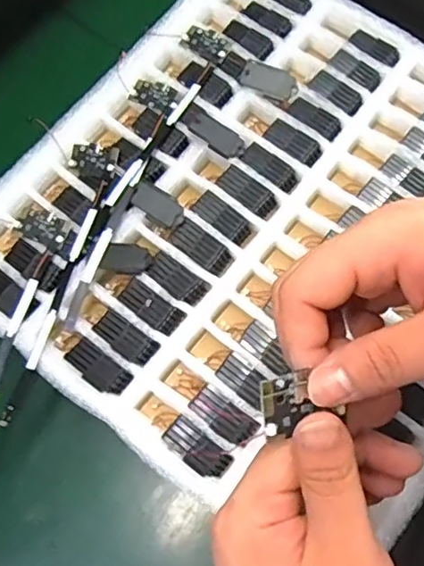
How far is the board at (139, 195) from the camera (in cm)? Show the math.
Edge pixels: (74, 145), (181, 221)
Physical size ≈ 8.8 cm
Apparent size = √((181 − 74)² + (221 − 145)²) = 131 px
Focal length ≈ 560 px
Distance = focal length × physical size ÷ apparent size = 560 × 8.8 ÷ 131 = 37.6 cm
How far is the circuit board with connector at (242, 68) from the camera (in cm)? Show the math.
Edge pixels: (185, 34), (294, 95)
Physical size ≈ 9.0 cm
Apparent size = √((294 − 185)² + (95 − 34)²) = 125 px
Distance = focal length × physical size ÷ apparent size = 560 × 9.0 ÷ 125 = 40.3 cm
